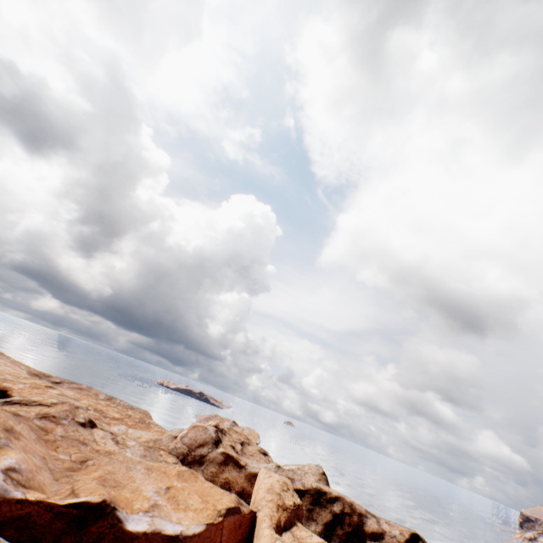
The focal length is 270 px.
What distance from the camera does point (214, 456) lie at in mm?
38875

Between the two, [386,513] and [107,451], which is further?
[386,513]

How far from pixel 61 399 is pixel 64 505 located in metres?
16.4

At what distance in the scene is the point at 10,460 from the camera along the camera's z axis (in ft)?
52.2

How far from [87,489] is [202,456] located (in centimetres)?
2524

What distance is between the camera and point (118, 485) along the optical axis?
21359 millimetres

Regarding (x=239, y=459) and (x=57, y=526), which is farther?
(x=239, y=459)

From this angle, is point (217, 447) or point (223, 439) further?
point (223, 439)

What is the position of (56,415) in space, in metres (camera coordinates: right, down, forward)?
(-19.90, 13.31, 25.12)

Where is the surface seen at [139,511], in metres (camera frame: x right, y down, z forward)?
(-9.10, 16.53, 18.72)

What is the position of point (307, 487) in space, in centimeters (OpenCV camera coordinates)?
(492, 2945, 3703)

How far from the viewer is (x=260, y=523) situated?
25.0 meters

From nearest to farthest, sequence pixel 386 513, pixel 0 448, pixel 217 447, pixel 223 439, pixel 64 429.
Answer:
pixel 0 448
pixel 64 429
pixel 217 447
pixel 223 439
pixel 386 513

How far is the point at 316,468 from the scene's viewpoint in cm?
4269

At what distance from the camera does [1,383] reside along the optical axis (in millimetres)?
26078

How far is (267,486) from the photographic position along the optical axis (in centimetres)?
2934

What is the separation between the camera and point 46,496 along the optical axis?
49.5 feet

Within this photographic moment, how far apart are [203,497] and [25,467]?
1414cm

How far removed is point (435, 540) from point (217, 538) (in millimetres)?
84044

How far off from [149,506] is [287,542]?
13.4 meters

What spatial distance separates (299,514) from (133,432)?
1088 inches

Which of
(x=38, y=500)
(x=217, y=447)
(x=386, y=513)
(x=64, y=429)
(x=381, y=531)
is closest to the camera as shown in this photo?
(x=38, y=500)

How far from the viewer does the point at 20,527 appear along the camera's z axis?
14.5 meters
